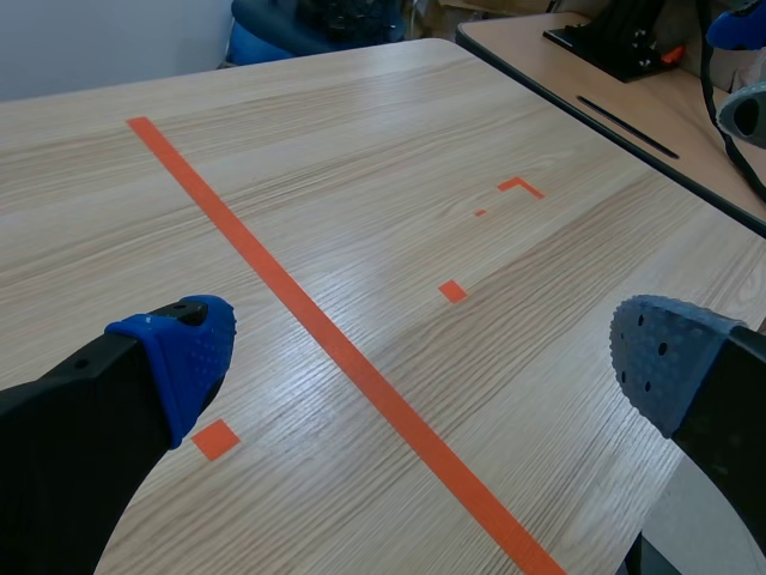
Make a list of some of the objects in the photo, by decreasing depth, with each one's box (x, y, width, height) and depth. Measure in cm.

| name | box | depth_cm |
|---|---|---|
| blue chair | [230, 0, 176, 63] | 121.0 |
| orange tape square | [439, 280, 29, 23] | 39.5 |
| orange tape strip | [127, 117, 438, 458] | 28.8 |
| orange tape square | [193, 419, 48, 42] | 27.2 |

